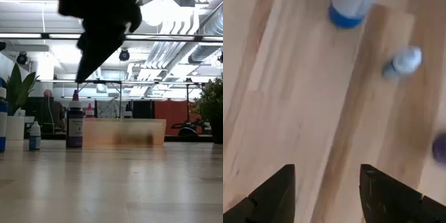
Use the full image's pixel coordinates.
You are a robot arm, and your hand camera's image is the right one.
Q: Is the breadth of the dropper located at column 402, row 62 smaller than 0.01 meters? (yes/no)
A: No
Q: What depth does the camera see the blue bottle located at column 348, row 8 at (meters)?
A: 0.197 meters
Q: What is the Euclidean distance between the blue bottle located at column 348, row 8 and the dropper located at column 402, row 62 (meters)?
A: 0.060 meters
